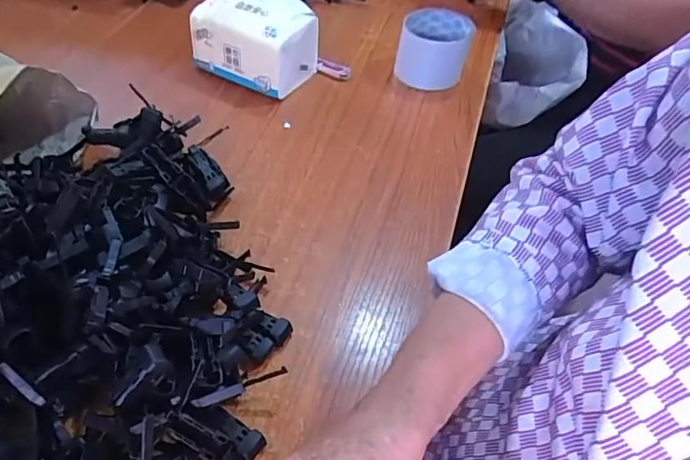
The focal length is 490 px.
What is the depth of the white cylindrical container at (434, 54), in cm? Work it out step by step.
Edges: (445, 8), (419, 90)
Physical size ≈ 10.8 cm
Size in the image = sqrt((445 - 419)^2 + (90 - 8)^2) = 86 px
Distance from the camera = focal length * physical size / size in the image = 490 * 10.8 / 86 = 61.5 cm
